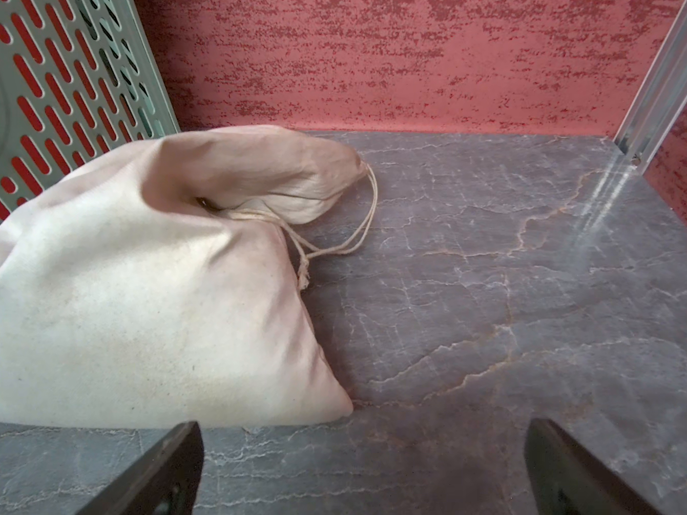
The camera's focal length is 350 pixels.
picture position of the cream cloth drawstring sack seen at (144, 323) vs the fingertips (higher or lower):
Higher
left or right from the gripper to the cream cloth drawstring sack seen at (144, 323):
Left
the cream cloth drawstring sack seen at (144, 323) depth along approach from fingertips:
0.038 meters
